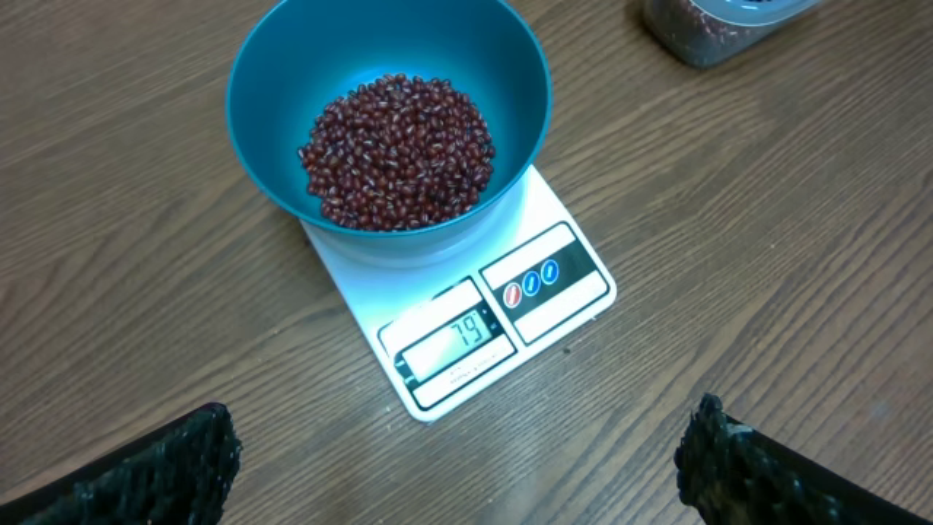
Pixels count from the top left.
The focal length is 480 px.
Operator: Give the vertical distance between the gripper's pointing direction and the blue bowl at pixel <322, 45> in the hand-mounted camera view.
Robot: 6.5 cm up
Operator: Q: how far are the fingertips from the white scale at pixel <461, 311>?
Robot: 19.8 cm
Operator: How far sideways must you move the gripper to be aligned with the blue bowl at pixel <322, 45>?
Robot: 9.0 cm left
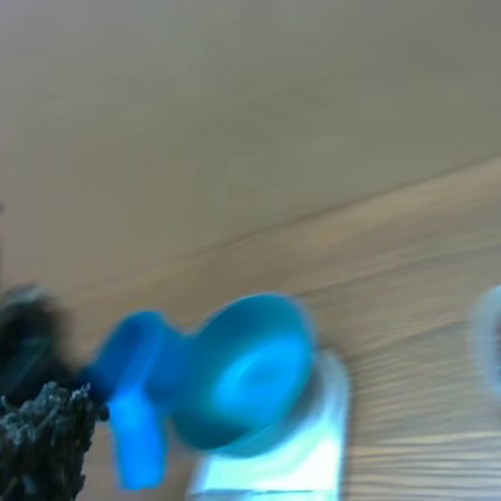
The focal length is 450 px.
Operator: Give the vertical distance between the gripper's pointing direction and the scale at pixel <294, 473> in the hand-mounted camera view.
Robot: 29.5 cm down
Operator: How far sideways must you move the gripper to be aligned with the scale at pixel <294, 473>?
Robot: 1.9 cm left
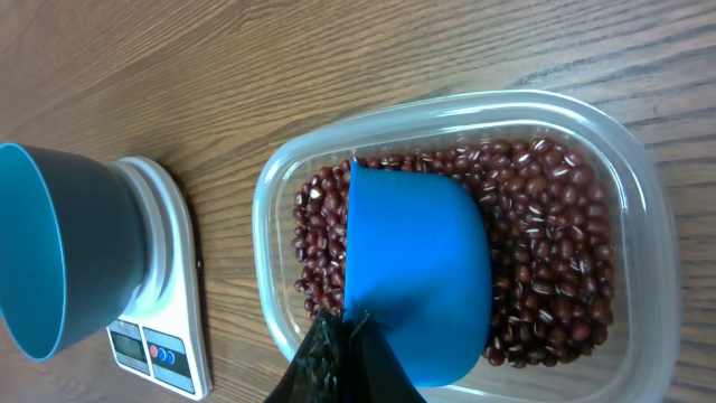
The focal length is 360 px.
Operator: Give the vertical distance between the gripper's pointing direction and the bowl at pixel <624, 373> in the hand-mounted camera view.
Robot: 6.8 cm down
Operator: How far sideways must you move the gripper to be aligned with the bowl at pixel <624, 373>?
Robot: 12.2 cm right
